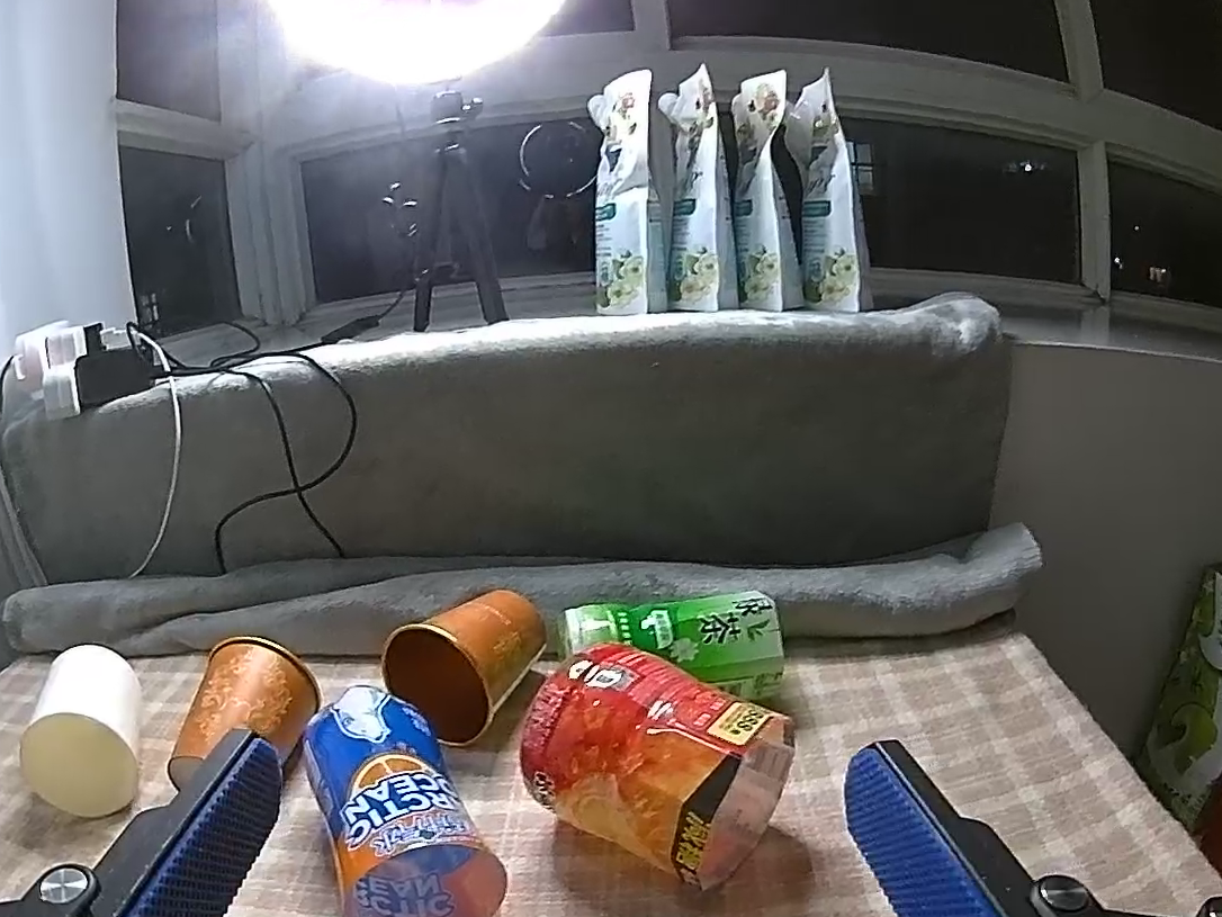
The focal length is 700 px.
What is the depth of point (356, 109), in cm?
100.3
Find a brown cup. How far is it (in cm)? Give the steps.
Location: (486, 670)
Edges: (431, 619), (509, 694)
Apparent size = sqrt((509 - 431)^2 + (694 - 619)^2) = 108 px
Actual size ≈ 5.7 cm
Distance = focal length * actual size / apparent size = 700 * 5.7 / 108 = 36.9 cm
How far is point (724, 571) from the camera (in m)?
0.430
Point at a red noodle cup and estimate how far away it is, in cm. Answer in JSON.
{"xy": [643, 756], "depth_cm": 25.2}
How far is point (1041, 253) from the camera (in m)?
1.030
